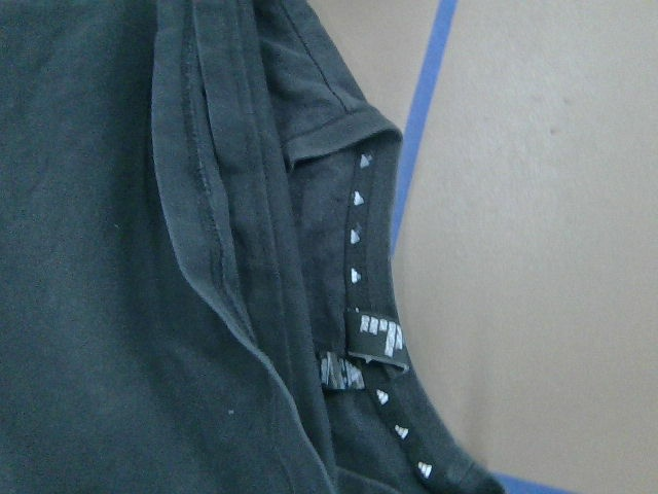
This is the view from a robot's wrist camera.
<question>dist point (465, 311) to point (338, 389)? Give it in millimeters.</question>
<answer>~74 mm.</answer>
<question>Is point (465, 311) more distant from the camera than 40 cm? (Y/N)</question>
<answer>N.</answer>
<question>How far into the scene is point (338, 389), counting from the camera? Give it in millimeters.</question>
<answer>~218 mm.</answer>
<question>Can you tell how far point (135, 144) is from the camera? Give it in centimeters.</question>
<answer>~23.7 cm.</answer>
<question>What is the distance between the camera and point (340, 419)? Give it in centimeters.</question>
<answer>~21.6 cm.</answer>
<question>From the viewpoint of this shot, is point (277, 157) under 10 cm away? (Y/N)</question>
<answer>N.</answer>
